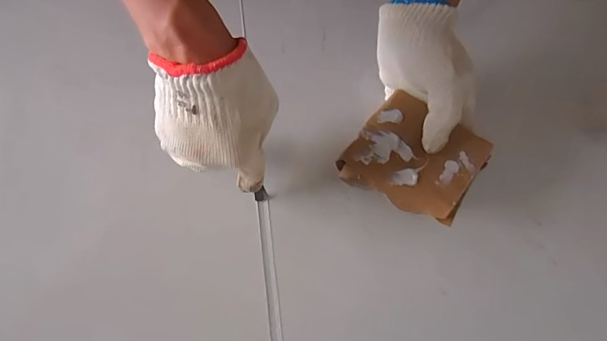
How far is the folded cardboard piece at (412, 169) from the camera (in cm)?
36.1
